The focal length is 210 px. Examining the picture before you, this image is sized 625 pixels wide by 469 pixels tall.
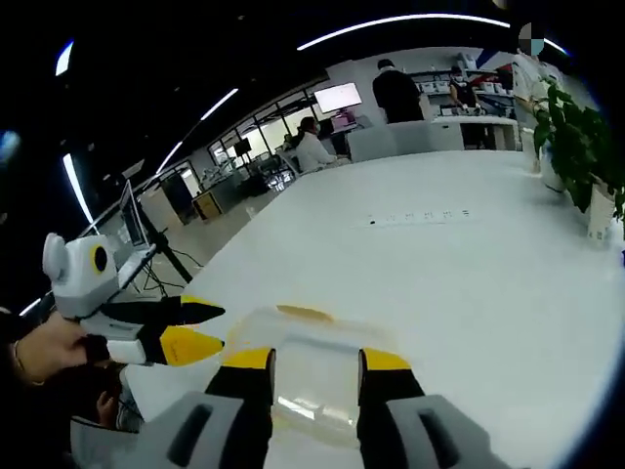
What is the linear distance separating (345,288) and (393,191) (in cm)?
31.2

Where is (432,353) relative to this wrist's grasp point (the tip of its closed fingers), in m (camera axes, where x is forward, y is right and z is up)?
(0.039, 0.109, -0.051)

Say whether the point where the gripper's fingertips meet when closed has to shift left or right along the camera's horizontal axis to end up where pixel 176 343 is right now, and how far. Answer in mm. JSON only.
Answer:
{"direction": "left", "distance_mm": 108}

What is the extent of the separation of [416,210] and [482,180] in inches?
9.19

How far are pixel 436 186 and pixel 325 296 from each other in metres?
0.37

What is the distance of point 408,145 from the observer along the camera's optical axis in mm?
794

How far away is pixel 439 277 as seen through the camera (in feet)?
0.77

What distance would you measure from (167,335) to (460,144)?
268.6 centimetres

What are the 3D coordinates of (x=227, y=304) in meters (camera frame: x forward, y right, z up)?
(0.355, -0.165, -0.104)

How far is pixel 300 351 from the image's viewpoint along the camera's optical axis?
0.23 m

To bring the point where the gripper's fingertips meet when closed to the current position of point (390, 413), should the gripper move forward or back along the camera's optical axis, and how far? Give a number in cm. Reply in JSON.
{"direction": "back", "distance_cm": 7.8}

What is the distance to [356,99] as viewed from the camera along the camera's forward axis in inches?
86.93

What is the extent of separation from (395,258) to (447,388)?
202 millimetres

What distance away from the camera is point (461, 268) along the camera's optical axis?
8.95 inches

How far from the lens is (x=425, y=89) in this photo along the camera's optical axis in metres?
2.69

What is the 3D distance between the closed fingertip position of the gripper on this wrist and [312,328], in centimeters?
13.2

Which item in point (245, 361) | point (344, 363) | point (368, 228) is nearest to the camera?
point (245, 361)

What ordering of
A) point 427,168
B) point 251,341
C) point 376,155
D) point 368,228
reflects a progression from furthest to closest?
point 376,155 > point 427,168 > point 368,228 > point 251,341

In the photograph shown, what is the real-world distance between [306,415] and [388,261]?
0.23 metres

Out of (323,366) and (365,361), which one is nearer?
(365,361)

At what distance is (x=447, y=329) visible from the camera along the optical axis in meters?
0.18

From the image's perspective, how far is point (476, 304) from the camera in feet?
0.59

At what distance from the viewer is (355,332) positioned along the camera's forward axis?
0.738ft

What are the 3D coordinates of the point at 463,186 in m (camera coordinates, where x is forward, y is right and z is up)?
(0.374, 0.347, 0.148)

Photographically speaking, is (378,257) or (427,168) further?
(427,168)

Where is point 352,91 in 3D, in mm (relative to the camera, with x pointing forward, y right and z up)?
(2123, 500, 2105)

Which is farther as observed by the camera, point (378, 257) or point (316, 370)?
point (378, 257)
